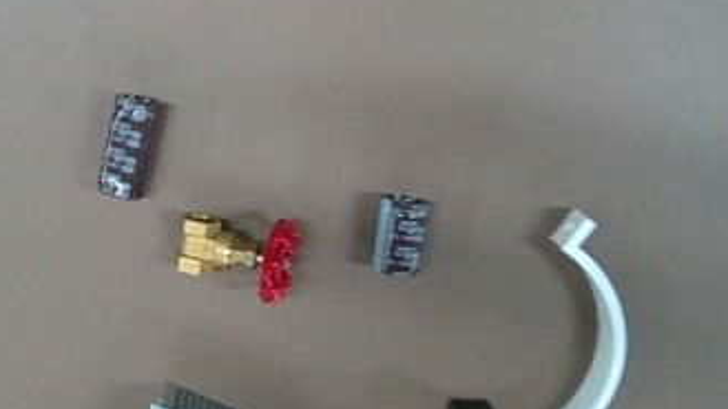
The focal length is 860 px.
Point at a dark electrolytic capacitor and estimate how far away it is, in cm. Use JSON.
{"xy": [403, 213], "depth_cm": 52.4}
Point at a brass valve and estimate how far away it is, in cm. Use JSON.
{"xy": [211, 246], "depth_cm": 53.0}
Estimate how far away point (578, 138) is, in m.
0.55
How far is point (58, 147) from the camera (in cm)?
54.8
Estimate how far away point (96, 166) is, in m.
0.55
